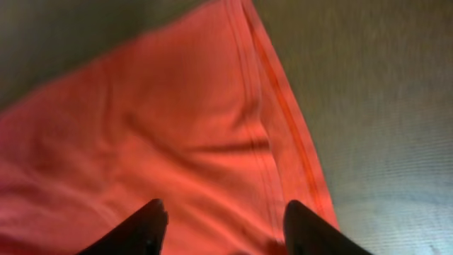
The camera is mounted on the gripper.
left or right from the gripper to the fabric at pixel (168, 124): left
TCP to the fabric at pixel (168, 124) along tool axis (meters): 0.138
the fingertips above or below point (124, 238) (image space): above
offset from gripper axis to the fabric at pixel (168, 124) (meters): left by 0.056, then down by 0.022
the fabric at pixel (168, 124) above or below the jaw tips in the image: above
